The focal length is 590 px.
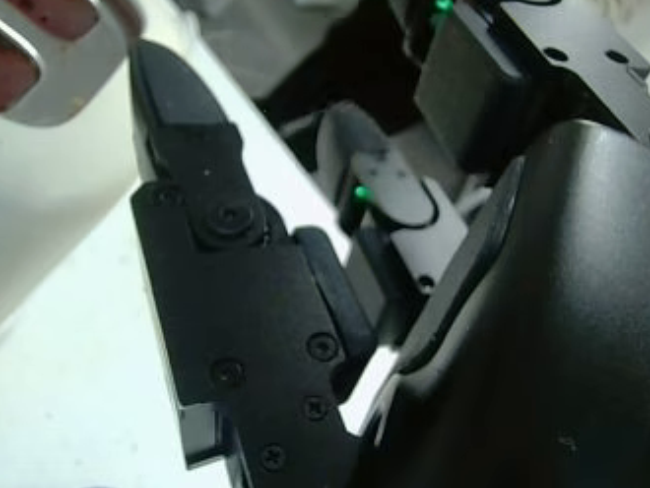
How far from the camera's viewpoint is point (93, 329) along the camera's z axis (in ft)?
1.027

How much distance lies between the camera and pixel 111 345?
31.5cm

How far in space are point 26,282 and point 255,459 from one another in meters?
0.107

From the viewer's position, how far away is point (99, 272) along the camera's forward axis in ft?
1.099

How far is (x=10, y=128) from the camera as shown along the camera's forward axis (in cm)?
12.2

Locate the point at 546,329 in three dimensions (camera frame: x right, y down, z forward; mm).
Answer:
(21, 8, 55)

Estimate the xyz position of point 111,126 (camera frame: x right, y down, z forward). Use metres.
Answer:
(-0.049, -0.027, 0.142)

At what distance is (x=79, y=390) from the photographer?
289 millimetres

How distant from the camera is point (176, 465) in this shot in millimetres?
306

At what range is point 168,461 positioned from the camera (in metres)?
0.303

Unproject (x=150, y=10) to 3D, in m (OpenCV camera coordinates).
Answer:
(-0.052, -0.070, 0.187)

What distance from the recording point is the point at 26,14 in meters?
0.168

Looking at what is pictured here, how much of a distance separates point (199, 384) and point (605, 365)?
0.046m

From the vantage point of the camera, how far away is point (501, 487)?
0.168 ft
